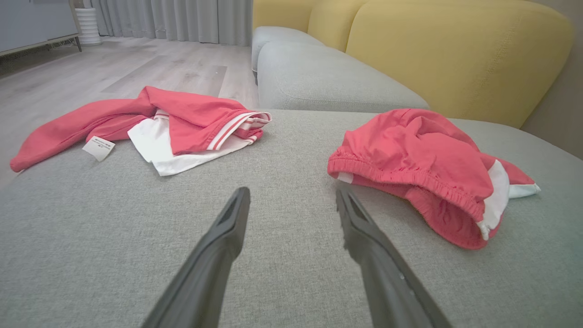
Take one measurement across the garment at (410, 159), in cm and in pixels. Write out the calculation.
True span: about 18.3 cm
Edge pixels: (356, 129), (503, 210)
Span in pixels = sqrt((503 - 356)^2 + (210 - 129)^2) = 168 px
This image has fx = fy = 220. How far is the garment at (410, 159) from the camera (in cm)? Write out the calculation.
Distance from the camera = focal length * true span / span in pixels = 220 * 18.3 / 168 = 24.0 cm
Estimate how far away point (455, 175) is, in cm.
23.7
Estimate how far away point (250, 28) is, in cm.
331.4
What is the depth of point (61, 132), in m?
0.306
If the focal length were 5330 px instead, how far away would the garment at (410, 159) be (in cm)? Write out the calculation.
Distance from the camera = focal length * true span / span in pixels = 5330 * 18.3 / 168 = 580.6 cm
